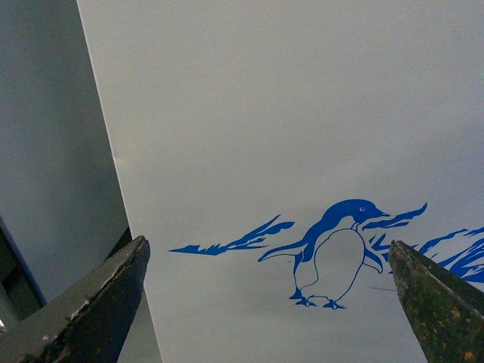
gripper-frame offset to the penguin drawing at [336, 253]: 0.071 metres to the right, then 0.107 metres down, then 0.113 metres forward
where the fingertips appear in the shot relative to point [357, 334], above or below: above
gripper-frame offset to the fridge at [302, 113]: 0.032 metres to the right, then 0.011 metres up, then 0.119 metres forward
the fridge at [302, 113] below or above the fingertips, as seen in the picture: above
